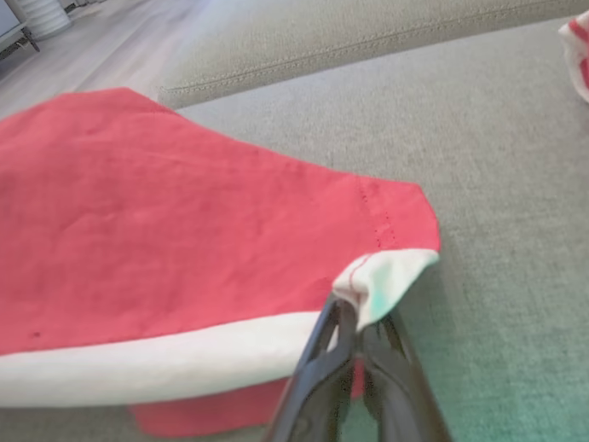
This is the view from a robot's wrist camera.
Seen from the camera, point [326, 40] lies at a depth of 44.6 centimeters.
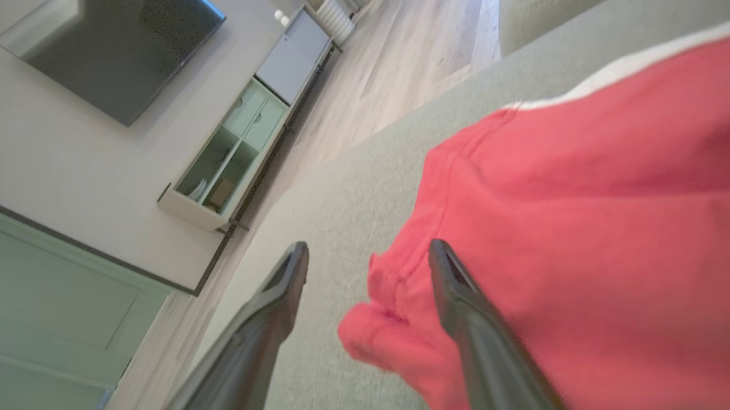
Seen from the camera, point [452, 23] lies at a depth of 135.5 centimeters.
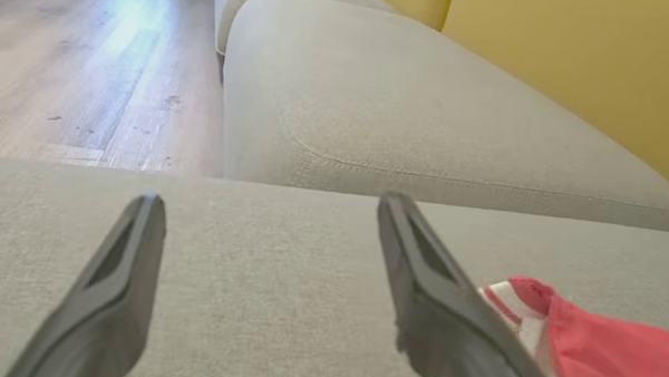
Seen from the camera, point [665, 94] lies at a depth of 86.0 centimeters.
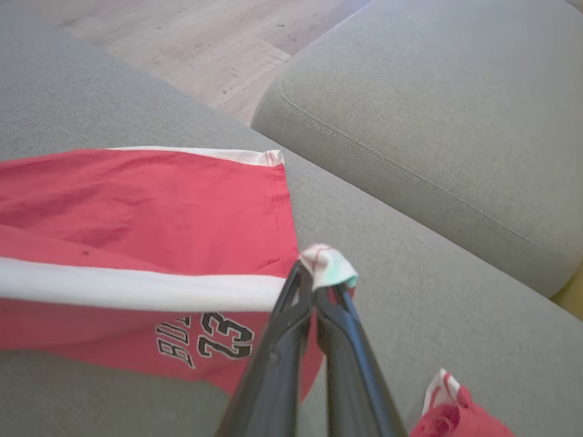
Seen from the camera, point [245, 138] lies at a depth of 36.4 centimeters.
